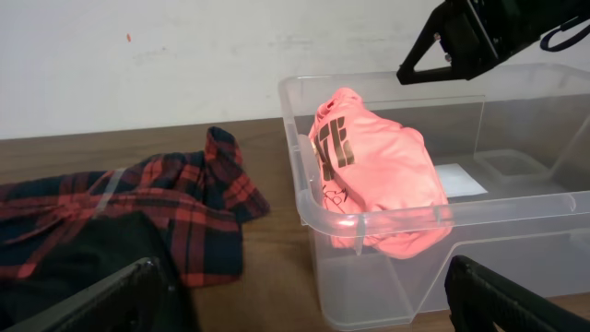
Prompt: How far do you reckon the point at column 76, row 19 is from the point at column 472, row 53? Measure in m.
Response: 0.599 metres

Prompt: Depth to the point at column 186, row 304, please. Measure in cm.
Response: 26.2 centimetres

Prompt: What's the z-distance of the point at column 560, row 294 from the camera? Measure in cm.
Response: 26.1 centimetres

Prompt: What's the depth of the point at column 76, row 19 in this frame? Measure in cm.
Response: 50.1 centimetres

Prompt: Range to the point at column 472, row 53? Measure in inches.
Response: 8.8 inches

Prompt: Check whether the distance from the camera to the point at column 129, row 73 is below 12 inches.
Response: no

